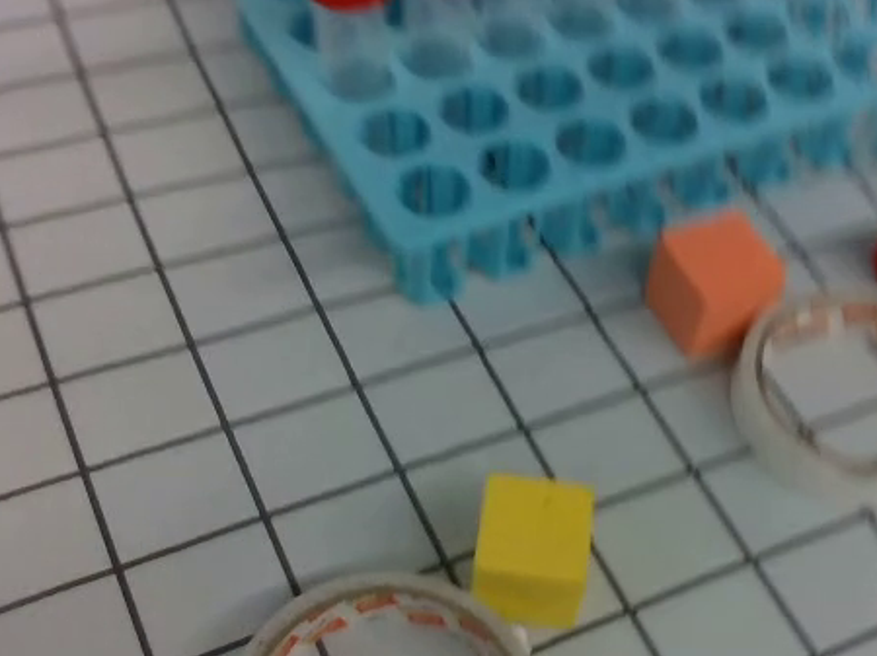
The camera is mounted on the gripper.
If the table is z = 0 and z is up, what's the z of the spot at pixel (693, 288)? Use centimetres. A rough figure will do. 3 cm
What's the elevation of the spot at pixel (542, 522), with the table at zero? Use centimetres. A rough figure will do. 4 cm
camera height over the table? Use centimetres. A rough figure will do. 34 cm
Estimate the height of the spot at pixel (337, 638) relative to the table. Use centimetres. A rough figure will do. 0 cm
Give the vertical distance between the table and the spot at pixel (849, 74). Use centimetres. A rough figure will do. 5 cm
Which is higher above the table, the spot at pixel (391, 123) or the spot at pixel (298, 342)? The spot at pixel (391, 123)
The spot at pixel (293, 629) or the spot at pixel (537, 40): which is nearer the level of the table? The spot at pixel (293, 629)
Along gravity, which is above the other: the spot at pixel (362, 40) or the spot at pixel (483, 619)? The spot at pixel (362, 40)
